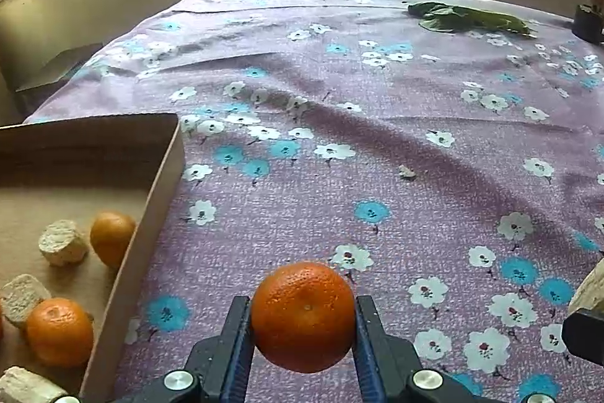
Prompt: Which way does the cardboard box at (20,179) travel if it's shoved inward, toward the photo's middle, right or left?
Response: right

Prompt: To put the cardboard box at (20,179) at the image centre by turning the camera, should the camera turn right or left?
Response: left

